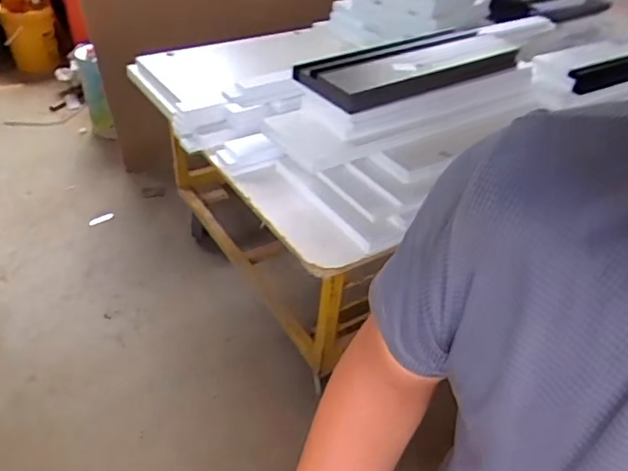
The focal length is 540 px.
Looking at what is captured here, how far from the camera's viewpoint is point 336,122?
1.350 meters

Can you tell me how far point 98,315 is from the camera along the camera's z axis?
1.846 metres

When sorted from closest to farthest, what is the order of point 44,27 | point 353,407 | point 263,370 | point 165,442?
point 353,407, point 165,442, point 263,370, point 44,27

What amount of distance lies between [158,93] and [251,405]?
0.982 metres

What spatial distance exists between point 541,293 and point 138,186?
2.099 metres

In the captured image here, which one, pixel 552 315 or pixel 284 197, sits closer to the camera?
pixel 552 315

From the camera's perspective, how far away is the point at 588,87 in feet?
5.086

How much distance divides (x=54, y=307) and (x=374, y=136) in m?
1.247

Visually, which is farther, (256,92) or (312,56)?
(312,56)

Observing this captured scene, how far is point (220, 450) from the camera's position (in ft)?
5.144

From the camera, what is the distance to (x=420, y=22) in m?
1.806

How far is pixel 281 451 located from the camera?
160.1cm

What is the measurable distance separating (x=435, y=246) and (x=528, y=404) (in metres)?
0.090

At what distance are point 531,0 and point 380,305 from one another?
215.4cm

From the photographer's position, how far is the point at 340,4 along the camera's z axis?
1.863 metres

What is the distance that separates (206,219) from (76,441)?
2.602 ft

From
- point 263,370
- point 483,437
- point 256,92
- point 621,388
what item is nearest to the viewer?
point 621,388

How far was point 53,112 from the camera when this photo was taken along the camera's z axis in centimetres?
237.1

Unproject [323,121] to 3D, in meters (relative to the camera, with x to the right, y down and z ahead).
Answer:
(0.024, -0.286, 1.348)

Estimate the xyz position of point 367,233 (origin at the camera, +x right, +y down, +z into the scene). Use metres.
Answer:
(0.117, -0.004, 1.185)

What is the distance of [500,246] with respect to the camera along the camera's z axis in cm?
25.2

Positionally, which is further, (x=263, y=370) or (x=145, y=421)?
(x=263, y=370)

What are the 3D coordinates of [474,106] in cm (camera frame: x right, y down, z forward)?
(41.4, -33.4, 138.9)
